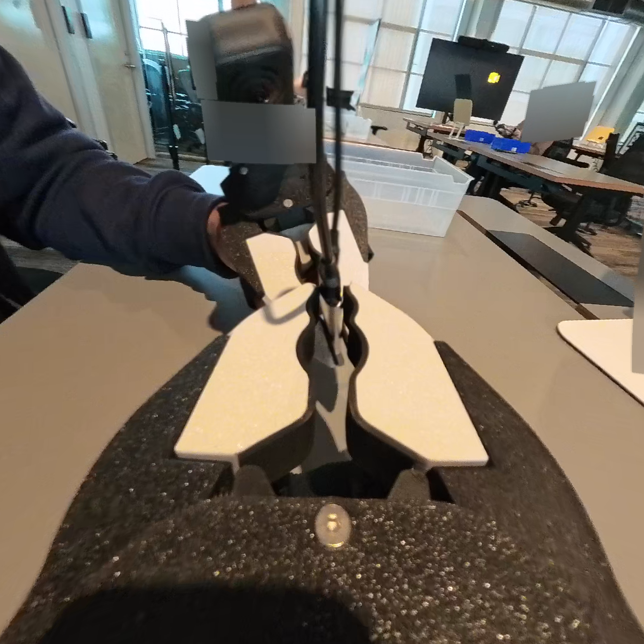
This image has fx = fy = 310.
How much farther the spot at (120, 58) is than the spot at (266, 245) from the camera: 111.5 inches.
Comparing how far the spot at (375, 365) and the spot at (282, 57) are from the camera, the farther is the spot at (282, 57).
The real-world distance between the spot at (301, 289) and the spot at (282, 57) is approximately 4.3 inches.
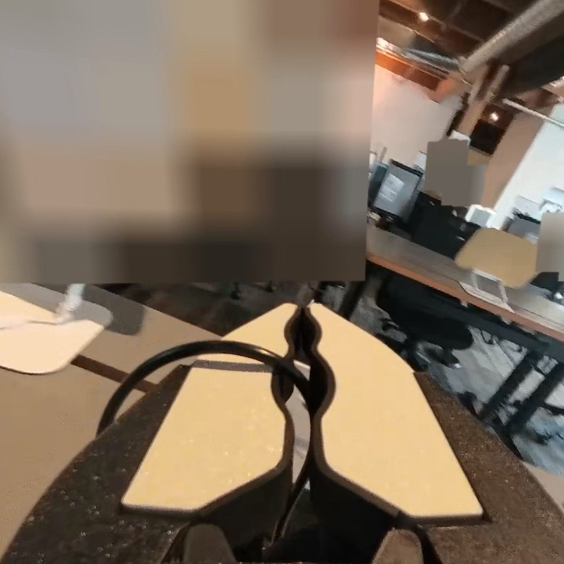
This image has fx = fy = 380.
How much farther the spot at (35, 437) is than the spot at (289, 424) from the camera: 10.2 inches.
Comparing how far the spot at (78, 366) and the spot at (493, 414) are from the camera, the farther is the spot at (493, 414).
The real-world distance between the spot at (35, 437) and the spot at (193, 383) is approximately 13.3 inches.
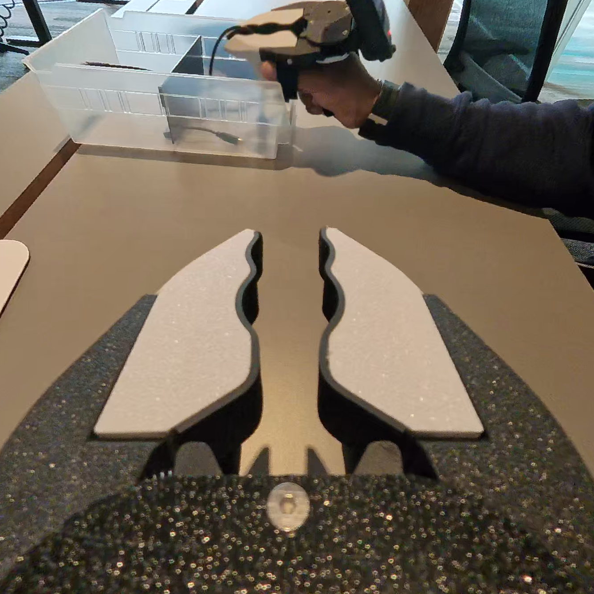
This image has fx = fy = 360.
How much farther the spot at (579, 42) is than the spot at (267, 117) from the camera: 110.5 inches.
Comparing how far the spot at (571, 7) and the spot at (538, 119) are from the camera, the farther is the spot at (571, 7).
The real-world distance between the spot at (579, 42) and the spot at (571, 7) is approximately 53.6 inches.
